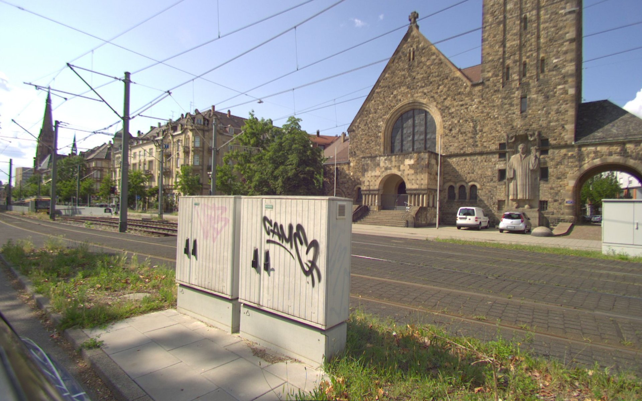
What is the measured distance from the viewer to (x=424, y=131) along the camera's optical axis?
35.3 metres

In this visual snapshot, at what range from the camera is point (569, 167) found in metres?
26.4

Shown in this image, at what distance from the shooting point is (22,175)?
47233 millimetres

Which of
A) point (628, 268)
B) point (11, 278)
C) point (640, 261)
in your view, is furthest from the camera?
point (640, 261)

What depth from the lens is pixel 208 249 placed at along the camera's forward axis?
10.2m

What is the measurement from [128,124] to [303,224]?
53.3 ft

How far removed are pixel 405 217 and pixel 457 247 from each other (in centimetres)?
1829

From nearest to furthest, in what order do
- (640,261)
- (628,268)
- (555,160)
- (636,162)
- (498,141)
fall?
1. (628,268)
2. (640,261)
3. (636,162)
4. (555,160)
5. (498,141)

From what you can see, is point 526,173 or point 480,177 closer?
point 526,173

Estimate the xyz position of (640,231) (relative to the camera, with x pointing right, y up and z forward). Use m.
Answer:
(10.06, -0.96, 10.34)

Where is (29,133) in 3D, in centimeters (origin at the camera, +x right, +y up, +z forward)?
(-2125, 478, 2471)

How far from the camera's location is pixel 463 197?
32.2 m

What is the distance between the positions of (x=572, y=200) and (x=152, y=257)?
30.0 m

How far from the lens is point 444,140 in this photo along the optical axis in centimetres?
3314

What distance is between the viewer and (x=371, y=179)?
34485 millimetres

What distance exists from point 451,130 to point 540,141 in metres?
7.57

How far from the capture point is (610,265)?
9109mm

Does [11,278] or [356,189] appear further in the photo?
[356,189]

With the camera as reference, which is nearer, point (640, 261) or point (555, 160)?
point (640, 261)

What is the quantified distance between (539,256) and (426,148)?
25.9 metres

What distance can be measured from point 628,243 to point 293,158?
3200 cm

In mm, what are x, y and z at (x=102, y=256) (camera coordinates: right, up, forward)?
(-4863, -1271, 7582)

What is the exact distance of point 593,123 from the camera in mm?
26664
